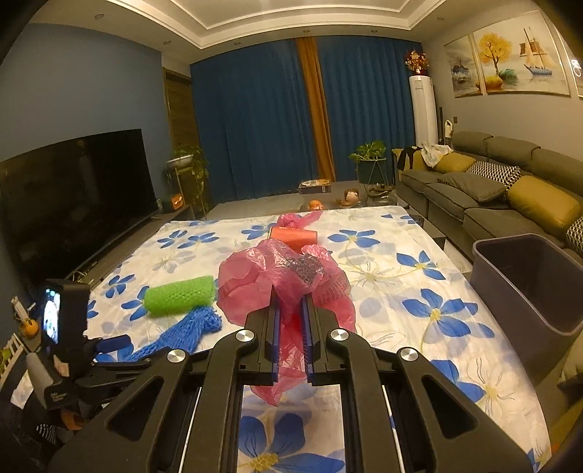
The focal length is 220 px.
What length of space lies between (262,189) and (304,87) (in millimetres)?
1717

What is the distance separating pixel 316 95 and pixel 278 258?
3.37 meters

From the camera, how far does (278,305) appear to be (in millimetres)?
101

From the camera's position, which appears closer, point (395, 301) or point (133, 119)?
point (395, 301)

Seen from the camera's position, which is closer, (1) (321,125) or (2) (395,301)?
(2) (395,301)

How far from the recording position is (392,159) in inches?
115.72

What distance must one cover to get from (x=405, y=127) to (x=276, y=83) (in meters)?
2.04

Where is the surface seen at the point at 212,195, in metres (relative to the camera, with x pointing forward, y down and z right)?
(3.491, -0.692, -1.265)

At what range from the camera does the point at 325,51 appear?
2411 mm

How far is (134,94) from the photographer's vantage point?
1532 millimetres

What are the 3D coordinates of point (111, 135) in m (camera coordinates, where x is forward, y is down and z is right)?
(1.220, -0.817, -1.412)

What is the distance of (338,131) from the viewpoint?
2.98 m

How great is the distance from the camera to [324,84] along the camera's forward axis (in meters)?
2.67

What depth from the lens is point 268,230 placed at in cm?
56.4

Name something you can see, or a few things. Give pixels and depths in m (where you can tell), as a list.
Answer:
- TV [72,196]
- crumpled pink plastic bag [284,280]: 0.107 m
- sofa [490,222]
- grey trash bin [528,291]

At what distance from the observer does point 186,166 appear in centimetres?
214.5

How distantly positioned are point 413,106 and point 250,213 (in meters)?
2.86
